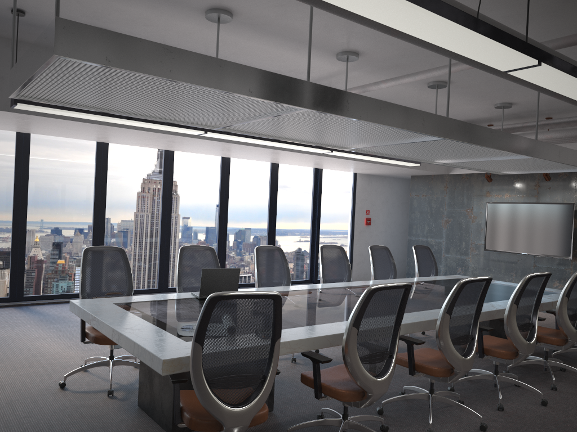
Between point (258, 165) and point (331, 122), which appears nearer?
point (331, 122)

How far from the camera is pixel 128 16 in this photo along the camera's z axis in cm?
472

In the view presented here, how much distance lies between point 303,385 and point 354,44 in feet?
11.3

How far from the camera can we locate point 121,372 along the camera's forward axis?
183 inches

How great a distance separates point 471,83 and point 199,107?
13.8 ft

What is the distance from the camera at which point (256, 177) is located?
32.6 feet

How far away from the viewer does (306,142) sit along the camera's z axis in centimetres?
522

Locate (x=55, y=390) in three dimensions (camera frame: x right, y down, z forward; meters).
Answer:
(-1.93, 1.45, 4.15)

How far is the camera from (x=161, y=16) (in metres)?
4.69

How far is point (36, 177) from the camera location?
7.53 metres

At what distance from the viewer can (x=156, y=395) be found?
3.61 m

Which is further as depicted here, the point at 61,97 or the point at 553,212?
the point at 553,212

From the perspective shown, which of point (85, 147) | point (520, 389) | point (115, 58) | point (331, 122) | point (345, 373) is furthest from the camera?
point (85, 147)

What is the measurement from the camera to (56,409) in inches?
148

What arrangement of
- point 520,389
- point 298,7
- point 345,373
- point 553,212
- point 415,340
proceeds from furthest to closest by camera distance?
point 553,212, point 520,389, point 298,7, point 415,340, point 345,373

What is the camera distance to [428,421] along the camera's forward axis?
386 cm

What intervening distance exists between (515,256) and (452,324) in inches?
249

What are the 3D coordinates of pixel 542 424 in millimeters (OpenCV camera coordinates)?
(1990, 1633, 3908)

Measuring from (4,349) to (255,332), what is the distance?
3.83 m

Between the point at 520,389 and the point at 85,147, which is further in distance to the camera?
the point at 85,147

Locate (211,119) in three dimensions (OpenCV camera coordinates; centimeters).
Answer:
(-64, -81, 418)

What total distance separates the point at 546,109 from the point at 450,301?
548cm

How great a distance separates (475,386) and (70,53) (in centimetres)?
437
